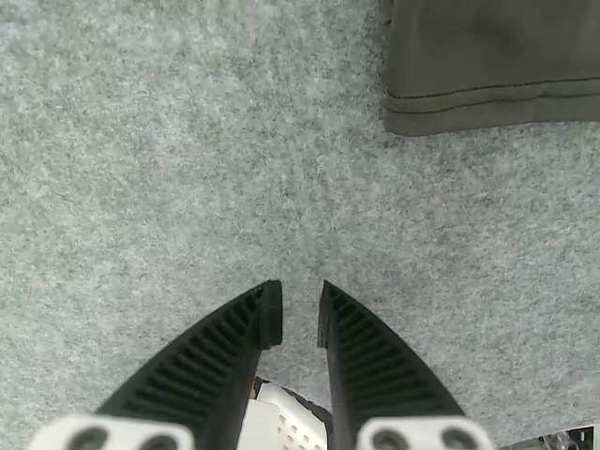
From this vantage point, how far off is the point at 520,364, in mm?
Roughly 259 millimeters.
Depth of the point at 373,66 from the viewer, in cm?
Roughly 19.7 centimeters.
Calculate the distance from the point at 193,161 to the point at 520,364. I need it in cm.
Roughly 22.6 centimeters.
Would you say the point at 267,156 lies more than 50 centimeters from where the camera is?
No.
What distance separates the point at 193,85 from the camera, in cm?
Roughly 20.1 centimeters.
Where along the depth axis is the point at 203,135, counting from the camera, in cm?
Roughly 21.0 centimeters.
